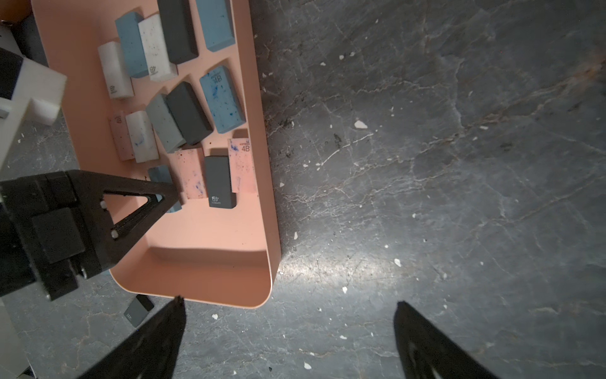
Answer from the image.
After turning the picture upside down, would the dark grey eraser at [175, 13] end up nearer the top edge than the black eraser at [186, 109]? No
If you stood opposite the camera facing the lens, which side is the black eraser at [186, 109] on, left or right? Right
